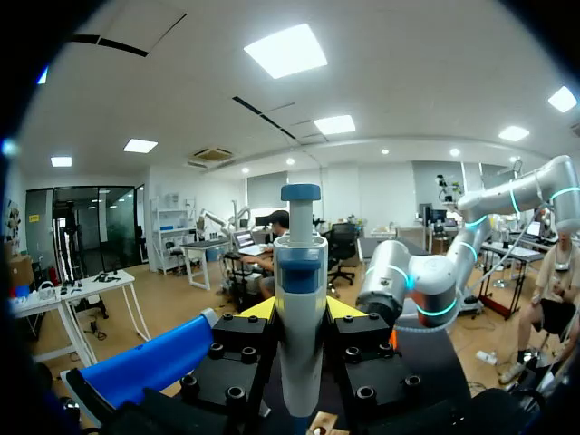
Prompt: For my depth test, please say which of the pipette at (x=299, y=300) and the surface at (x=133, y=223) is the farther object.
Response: surface at (x=133, y=223)

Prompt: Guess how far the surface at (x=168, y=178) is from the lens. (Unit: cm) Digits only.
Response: 401.1

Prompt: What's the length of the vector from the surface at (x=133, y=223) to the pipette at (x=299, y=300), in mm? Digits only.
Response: 6325

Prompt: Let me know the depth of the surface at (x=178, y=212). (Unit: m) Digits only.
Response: 4.268

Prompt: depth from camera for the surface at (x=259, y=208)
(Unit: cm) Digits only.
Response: 617.8

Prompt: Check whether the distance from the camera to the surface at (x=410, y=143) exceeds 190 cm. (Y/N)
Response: Y

